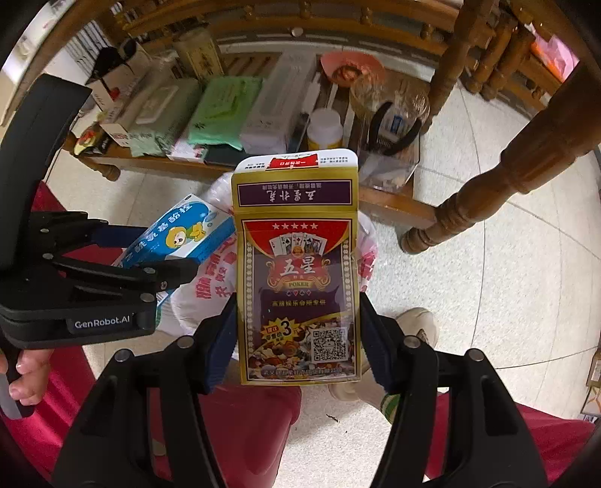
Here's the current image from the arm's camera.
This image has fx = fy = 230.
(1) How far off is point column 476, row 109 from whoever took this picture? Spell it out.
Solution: fifty-seven centimetres
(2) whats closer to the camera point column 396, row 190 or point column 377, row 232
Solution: point column 396, row 190
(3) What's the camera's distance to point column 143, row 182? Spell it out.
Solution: fifty-six centimetres
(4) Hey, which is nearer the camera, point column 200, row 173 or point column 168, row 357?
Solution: point column 168, row 357
